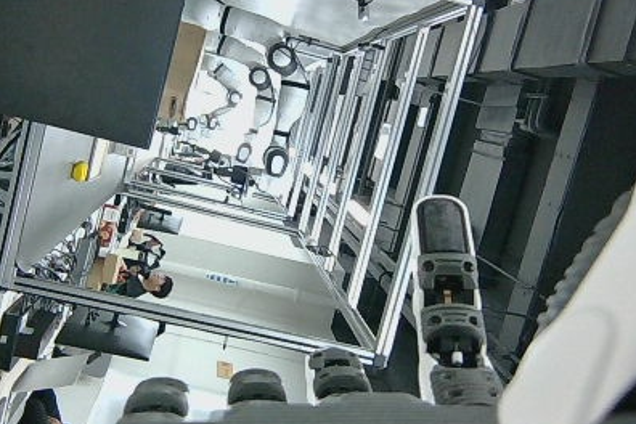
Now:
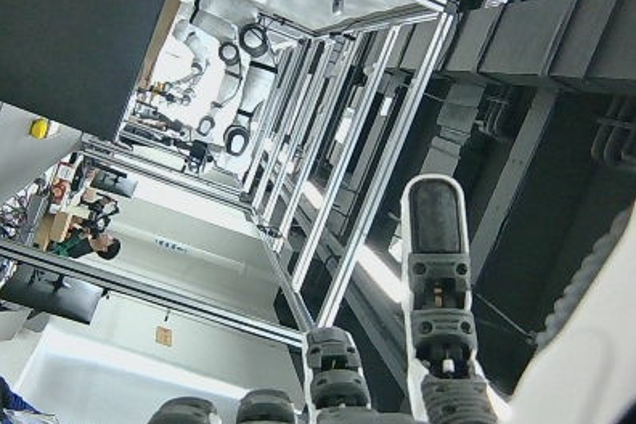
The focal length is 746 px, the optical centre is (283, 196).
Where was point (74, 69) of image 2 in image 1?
[99, 78]
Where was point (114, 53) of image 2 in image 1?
[139, 56]
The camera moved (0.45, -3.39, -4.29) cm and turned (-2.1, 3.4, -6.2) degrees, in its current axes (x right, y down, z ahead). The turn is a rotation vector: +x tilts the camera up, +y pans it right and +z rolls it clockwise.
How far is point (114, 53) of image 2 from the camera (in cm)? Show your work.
In image 1: (139, 56)
Lens distortion: small
Corrected for the turn = (139, 56) rotated by (2.1, -3.4, 6.2) degrees = (109, 8)
Parallax in y = 8 - 53 = -45 px
Pixels from centre = 8 - 196 = -188 px
Depth = (focal length * move down - pixels from centre * move ahead) / parallax = (746 * (-3.39) - (-188) * (-4.29)) / (-45) = (-2528.94 - 806.52) / (-45) = -3335.46 / (-45) = 74.1 cm
